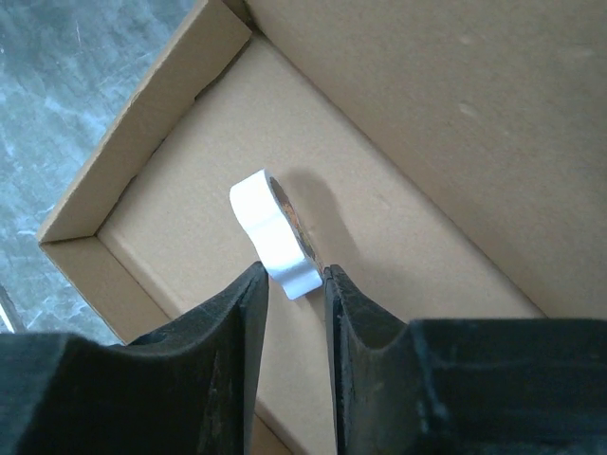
The separation between the fingertips and the box seen at (434, 94) measures 8.2 centimeters.
To reach the small white roll seen at (264, 212), the hand has to go left.
